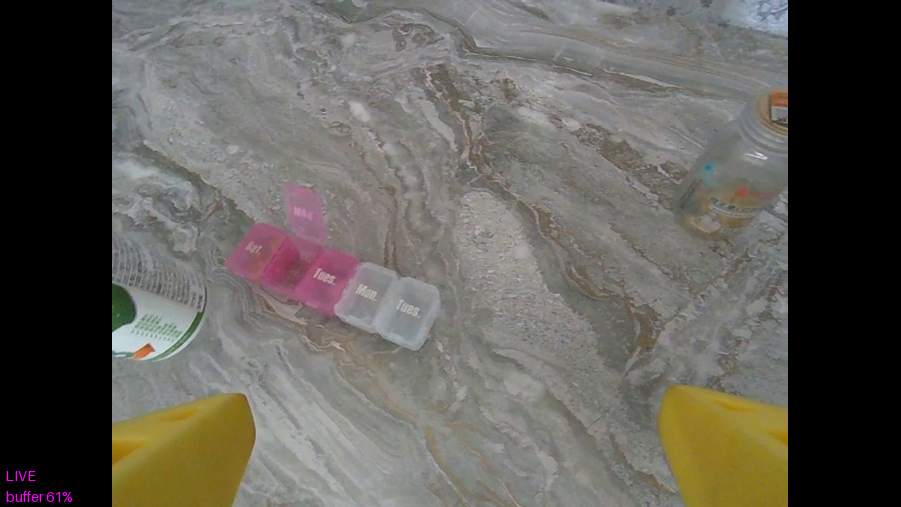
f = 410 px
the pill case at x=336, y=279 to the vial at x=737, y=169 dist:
0.251 m
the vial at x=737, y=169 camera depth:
0.239 m
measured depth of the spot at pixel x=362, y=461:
0.230 m
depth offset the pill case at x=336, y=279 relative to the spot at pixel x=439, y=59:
-0.141 m
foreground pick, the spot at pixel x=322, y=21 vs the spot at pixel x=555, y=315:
the spot at pixel x=555, y=315
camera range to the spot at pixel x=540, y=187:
0.320 m
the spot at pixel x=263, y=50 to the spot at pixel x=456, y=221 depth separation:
0.116 m
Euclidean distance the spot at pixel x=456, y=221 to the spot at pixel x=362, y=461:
0.170 m
